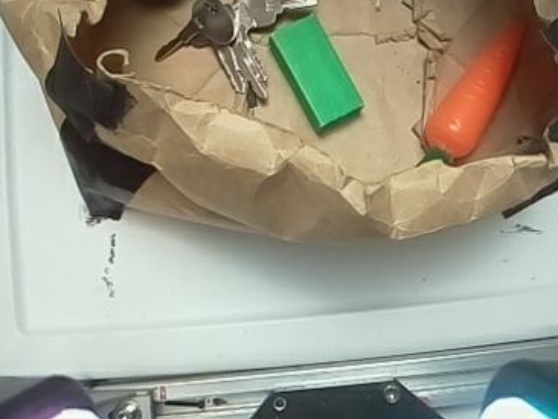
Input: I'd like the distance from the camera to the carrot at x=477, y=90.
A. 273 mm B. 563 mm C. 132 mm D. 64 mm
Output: A
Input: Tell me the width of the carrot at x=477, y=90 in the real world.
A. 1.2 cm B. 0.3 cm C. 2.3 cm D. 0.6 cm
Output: C
